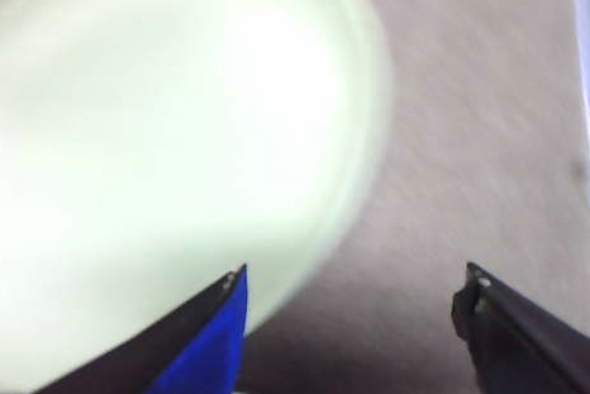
How far ahead of the fingertips, in the direction they point, is the pale green plate near (133, 72)?
a: 164 mm
b: 770 mm
c: 275 mm
d: 460 mm
a
gripper to the pale green plate near (133, 72): go left or go right?
a: right
b: left
b
How far should the fingers shift up or down, in the wrist frame, to be in line with the pale green plate near (133, 72) (millimetres)? A rough figure will do.
up 17 mm
